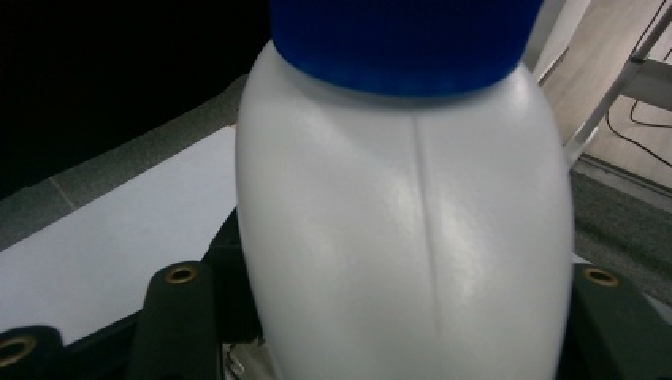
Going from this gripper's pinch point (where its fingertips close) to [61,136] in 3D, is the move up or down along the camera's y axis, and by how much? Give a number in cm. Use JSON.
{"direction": "up", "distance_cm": 19.2}

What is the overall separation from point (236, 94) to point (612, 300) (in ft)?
5.684

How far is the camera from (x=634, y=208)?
4.021 ft

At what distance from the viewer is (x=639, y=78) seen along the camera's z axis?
120.3 cm

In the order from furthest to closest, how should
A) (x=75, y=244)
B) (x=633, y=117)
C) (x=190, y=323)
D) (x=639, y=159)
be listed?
(x=633, y=117) > (x=639, y=159) > (x=75, y=244) > (x=190, y=323)

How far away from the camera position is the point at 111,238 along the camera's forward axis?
0.382 m

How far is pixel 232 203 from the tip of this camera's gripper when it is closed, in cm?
33.4

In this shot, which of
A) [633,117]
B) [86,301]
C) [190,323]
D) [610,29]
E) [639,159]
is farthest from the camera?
[610,29]

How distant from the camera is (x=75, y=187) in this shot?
4.133 feet

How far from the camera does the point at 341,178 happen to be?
0.221 feet

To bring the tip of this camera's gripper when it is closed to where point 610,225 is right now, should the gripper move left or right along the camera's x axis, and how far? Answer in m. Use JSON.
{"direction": "right", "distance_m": 0.943}

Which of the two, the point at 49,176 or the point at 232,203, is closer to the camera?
the point at 232,203

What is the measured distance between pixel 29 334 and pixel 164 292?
26 mm

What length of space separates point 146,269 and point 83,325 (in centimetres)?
7.0

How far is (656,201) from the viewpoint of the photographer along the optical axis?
1.245 metres

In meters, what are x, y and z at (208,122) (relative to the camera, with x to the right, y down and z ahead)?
(-0.556, -0.301, 1.515)

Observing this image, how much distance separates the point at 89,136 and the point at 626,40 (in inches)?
112.50

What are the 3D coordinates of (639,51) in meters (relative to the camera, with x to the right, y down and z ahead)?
(1.027, -0.470, 1.152)

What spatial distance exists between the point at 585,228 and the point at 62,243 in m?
1.408

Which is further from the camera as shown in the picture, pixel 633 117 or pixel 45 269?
pixel 633 117

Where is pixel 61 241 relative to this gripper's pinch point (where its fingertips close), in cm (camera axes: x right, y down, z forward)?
(-31.2, 4.8, 26.6)

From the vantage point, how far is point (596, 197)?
125.8 centimetres

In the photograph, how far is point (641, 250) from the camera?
111.1 cm

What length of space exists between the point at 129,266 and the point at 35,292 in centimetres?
8.7

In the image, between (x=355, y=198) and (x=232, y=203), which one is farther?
(x=232, y=203)

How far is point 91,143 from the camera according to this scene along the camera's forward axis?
124.5cm

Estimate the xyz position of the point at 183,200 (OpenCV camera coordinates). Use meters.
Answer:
(-0.185, 0.012, 0.419)
